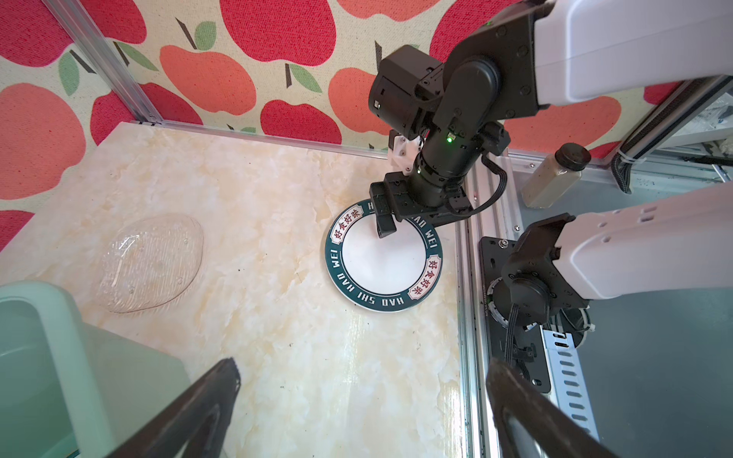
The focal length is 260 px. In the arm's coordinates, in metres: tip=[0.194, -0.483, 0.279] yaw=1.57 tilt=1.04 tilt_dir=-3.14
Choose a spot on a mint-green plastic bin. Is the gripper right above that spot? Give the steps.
Mint-green plastic bin: at (85, 384)
Going straight down, the gripper lands at: (361, 394)
Offset right in the image ≈ -0.164 m
Offset up in the image ≈ 0.002 m
Image right, in the arm's axes = (cos(yaw), sin(yaw)) = (cos(1.57), sin(1.57)) = (0.001, 1.000)
Image up, in the arm's axes = (-sin(yaw), cos(yaw)) = (-1.000, 0.001)
Move = offset right · image right + offset up · image up = -0.164 · (0.001, 1.000) + 0.002 · (-1.000, 0.001) = (-0.002, -0.164) m
Goal = tip + move = (0.194, -0.483) + (-0.002, -0.164) = (0.192, -0.647) m
Distance to move = √((-0.002)² + (-0.164)²) = 0.164 m
Lined up (within 0.02 m)? 0.164 ≥ 0.02, so no
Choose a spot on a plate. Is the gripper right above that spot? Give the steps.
Plate: at (385, 272)
Going straight down, the gripper lands at: (361, 394)
Offset right in the image ≈ 0.038 m
Offset up in the image ≈ 0.146 m
Image right, in the arm's axes = (cos(yaw), sin(yaw)) = (cos(1.57), sin(1.57)) = (0.001, 1.000)
Image up, in the arm's axes = (-sin(yaw), cos(yaw)) = (-1.000, 0.001)
Move = offset right · image right + offset up · image up = 0.038 · (0.001, 1.000) + 0.146 · (-1.000, 0.001) = (-0.146, 0.038) m
Goal = tip + move = (0.194, -0.483) + (-0.146, 0.038) = (0.048, -0.445) m
Distance to move = √((-0.146)² + 0.038²) = 0.151 m
Lined up (within 0.02 m)? 0.151 ≥ 0.02, so no
